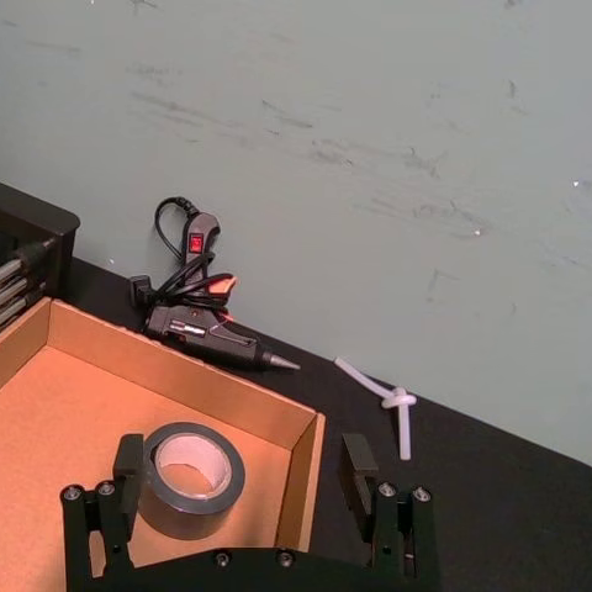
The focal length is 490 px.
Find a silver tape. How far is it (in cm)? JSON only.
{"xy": [180, 514], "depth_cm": 24.3}
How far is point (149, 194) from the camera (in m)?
0.396
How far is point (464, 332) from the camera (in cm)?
37.7
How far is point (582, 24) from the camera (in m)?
0.270
